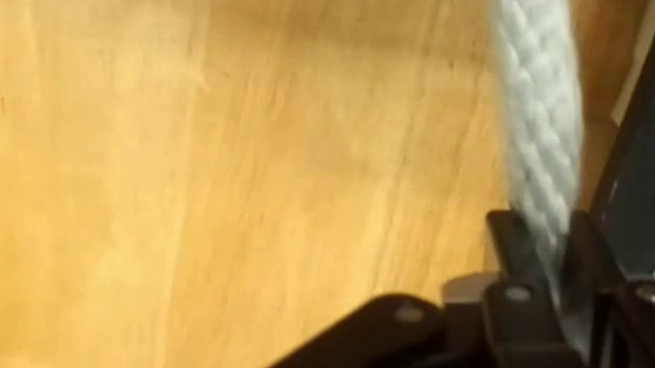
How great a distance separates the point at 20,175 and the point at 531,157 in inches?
9.22

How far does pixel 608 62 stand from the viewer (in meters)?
0.287

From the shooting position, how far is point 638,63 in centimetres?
28.2

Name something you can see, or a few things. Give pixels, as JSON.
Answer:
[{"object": "rope", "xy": [532, 33]}]

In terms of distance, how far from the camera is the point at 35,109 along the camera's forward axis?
0.305m

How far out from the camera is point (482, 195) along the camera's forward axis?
1.042 ft

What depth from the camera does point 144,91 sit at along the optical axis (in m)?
0.300

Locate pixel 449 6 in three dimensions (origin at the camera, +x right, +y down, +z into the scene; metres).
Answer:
(0.045, -0.066, 0.279)

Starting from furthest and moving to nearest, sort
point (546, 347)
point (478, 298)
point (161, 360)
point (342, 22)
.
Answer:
point (161, 360) > point (342, 22) > point (478, 298) > point (546, 347)

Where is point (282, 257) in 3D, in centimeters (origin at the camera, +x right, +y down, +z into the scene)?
(-1.9, 3.2, 33.6)

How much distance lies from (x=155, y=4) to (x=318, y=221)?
10.8 centimetres

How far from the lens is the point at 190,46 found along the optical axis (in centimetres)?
29.0

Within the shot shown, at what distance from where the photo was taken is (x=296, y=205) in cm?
32.3

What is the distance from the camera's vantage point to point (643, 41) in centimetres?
27.8

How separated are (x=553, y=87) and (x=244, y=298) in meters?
0.229

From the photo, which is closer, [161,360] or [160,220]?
[160,220]

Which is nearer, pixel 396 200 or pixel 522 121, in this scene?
pixel 522 121

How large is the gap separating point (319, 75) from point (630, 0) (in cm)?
12.0
